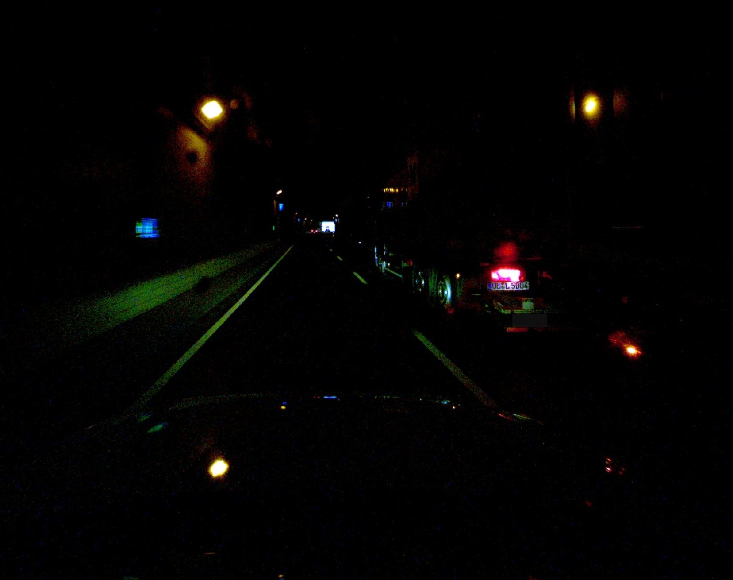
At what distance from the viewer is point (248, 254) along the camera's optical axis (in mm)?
18130

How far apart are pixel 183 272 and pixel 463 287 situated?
564cm

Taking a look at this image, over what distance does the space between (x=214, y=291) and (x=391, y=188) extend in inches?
200

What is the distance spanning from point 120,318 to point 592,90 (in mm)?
6023

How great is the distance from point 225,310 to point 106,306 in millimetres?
2900

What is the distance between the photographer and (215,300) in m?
8.58

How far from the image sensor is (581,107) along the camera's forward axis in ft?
11.3

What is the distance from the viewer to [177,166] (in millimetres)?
7960

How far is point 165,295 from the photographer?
7633mm

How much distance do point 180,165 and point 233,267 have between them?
263 inches

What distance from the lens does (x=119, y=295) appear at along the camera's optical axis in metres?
5.69

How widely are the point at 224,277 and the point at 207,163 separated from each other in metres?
3.27

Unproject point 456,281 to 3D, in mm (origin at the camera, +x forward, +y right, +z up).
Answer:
(6949, 1376, 148)

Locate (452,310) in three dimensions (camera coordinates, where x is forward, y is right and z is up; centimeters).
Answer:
(729, 136, -31)

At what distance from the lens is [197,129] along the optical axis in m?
9.36

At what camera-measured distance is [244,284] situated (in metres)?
11.8

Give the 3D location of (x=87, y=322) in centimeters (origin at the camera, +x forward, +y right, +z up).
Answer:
(490, -335, -41)

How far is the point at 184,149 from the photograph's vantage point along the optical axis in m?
8.38
